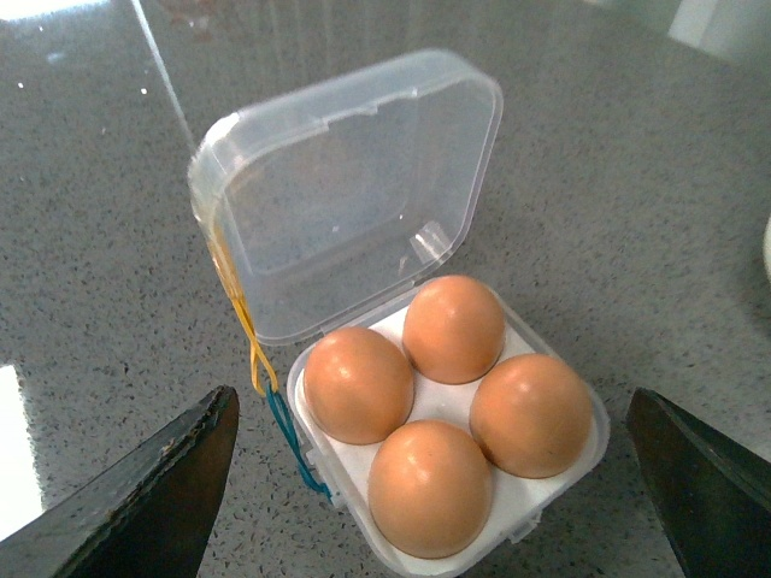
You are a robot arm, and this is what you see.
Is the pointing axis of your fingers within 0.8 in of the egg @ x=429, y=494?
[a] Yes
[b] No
[b] No
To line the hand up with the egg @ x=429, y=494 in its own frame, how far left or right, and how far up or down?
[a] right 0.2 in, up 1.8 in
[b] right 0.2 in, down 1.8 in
[b] right 0.2 in, down 1.8 in
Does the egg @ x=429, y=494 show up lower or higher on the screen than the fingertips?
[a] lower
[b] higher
[a] lower
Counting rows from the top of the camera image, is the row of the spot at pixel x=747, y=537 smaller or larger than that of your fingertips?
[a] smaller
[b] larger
[b] larger
